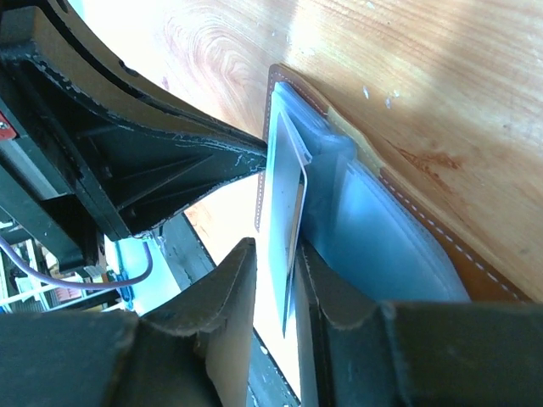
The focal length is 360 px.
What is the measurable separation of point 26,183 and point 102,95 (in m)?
0.037

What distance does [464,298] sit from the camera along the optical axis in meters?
0.114

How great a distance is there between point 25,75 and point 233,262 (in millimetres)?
78

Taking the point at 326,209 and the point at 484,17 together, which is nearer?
the point at 484,17

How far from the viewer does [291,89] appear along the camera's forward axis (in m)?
0.168

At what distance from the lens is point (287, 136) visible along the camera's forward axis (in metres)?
0.150

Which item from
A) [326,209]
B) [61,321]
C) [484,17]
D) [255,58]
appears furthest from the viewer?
[255,58]

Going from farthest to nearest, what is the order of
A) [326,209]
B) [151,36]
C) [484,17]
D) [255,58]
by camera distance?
[151,36] → [255,58] → [326,209] → [484,17]

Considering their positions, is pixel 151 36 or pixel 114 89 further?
pixel 151 36

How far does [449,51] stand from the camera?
105 millimetres

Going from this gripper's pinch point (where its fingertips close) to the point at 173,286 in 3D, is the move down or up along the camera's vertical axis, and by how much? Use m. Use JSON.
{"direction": "down", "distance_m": 0.089}

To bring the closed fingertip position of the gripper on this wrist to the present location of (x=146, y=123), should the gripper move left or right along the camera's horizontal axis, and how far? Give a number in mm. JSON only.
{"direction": "left", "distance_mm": 41}

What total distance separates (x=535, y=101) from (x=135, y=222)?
6.21 inches

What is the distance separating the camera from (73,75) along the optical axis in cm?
10.9

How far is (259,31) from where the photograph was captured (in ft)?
0.596

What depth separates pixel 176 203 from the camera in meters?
0.181

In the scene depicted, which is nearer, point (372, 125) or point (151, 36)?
point (372, 125)

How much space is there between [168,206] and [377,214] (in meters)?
0.103

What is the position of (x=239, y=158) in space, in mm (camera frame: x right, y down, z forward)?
(-15, -22, 177)

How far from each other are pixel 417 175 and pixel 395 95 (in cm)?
2.8

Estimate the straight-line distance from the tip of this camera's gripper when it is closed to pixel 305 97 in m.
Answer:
0.069

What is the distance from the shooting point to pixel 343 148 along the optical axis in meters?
0.131

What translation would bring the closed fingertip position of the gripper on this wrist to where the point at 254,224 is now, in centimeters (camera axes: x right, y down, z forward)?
(-0.7, -0.3, 9.3)

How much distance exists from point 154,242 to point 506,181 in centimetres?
44.5

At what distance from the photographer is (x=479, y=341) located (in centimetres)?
3.2

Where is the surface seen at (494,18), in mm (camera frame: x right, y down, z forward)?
(58, -48, 93)

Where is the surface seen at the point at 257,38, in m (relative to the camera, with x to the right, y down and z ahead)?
(-0.007, -0.084, 0.185)
